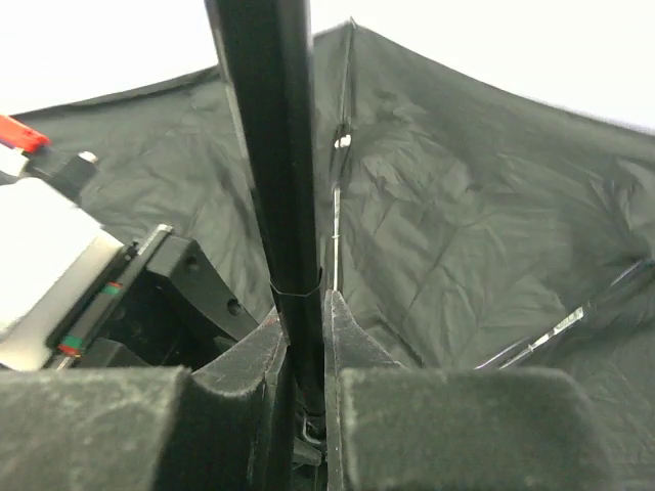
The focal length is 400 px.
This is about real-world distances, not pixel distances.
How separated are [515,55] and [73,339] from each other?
1.964 feet

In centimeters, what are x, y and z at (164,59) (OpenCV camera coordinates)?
(-25.2, -28.5, 60.4)

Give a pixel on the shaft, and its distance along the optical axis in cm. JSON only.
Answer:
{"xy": [276, 184], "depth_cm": 6.0}

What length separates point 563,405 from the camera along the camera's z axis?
0.032m

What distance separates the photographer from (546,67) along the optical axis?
0.513 metres

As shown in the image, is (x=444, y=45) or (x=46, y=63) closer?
(x=46, y=63)

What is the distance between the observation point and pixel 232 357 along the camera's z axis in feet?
0.289

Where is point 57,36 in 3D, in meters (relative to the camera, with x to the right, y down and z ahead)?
(-0.350, -0.272, 0.510)

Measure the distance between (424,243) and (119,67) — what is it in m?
0.508

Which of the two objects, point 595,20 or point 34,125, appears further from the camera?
point 34,125

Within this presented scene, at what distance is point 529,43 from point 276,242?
576mm

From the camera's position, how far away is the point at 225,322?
0.184 meters

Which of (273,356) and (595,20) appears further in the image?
(595,20)

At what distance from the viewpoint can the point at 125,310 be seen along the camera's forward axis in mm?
157

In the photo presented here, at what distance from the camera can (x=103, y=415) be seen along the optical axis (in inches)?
1.39

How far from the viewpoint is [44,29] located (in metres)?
0.499

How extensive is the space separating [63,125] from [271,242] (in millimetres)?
623

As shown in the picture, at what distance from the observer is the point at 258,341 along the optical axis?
0.324ft
